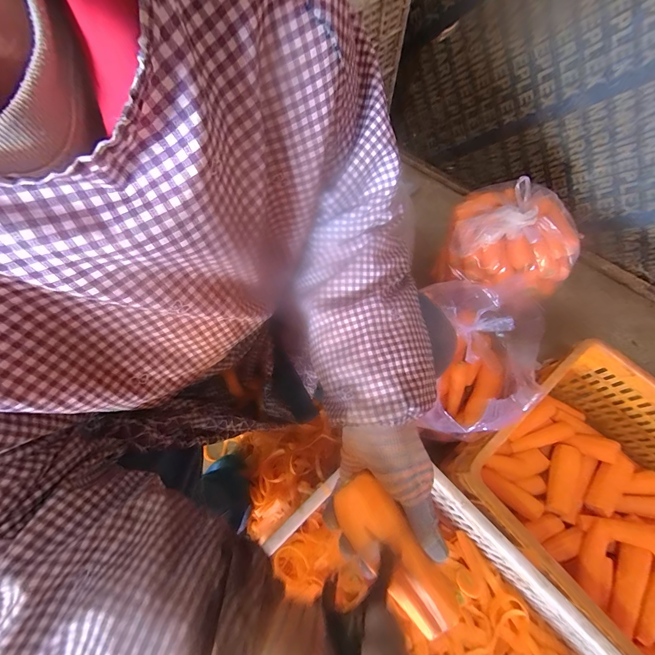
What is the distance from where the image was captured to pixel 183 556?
0.644ft

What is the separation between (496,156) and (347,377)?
37.50 inches

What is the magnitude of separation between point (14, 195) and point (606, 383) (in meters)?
0.751

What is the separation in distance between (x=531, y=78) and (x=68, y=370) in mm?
1075

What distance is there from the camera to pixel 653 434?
52.8cm

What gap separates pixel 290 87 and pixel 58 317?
17.3 centimetres

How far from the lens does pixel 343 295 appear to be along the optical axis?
0.281 meters

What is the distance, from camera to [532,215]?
1.856 feet

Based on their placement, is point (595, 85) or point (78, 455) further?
point (595, 85)

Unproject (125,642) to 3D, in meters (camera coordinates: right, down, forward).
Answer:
(-0.106, 0.165, 0.164)

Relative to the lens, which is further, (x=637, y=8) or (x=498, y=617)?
(x=637, y=8)

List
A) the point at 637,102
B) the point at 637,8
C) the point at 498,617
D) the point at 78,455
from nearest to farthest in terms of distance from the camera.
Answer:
the point at 78,455, the point at 498,617, the point at 637,8, the point at 637,102

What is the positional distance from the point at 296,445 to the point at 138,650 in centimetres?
43.9

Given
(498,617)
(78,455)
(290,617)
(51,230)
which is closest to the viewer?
(51,230)

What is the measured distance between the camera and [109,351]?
0.193 metres

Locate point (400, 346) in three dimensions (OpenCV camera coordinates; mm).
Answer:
(59, 15, 254)

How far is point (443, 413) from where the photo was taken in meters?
0.415

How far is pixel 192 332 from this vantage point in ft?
0.728

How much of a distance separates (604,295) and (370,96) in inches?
37.10

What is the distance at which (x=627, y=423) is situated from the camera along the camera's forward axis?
55.6 cm

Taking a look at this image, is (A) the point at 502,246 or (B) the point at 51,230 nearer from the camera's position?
(B) the point at 51,230

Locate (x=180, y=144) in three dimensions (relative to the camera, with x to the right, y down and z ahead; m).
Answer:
(-0.059, -0.073, 0.126)

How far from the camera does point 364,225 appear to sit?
0.900ft
